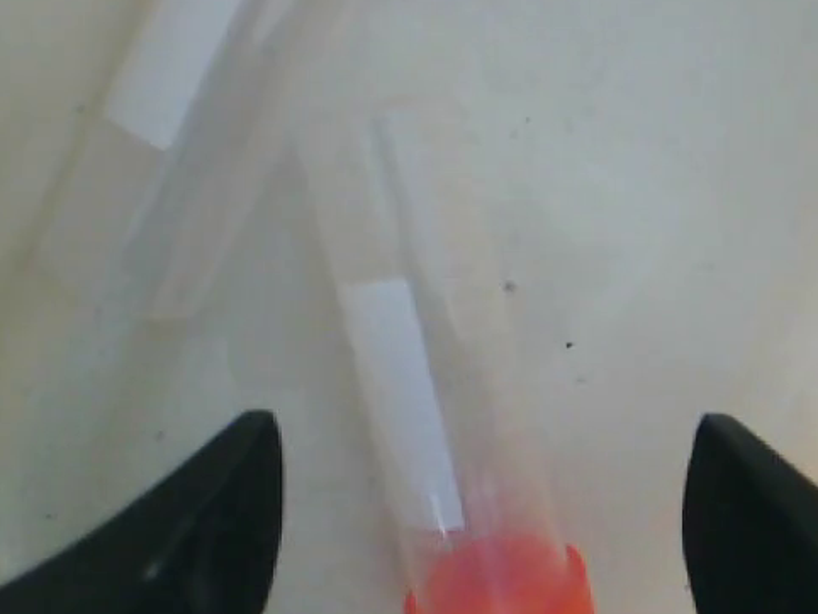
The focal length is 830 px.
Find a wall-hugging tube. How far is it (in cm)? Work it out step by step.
Location: (508, 558)
Opposite edges: (370, 423), (519, 389)
Apparent span = √((519 − 370)² + (423 − 389)²) = 153 px
True span ≈ 2.8 cm
Distance from the camera = focal length × true span ÷ apparent span = 830 × 2.8 ÷ 153 = 15.2 cm
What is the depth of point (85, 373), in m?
0.15
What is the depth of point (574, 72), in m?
0.15
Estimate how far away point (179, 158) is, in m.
0.14
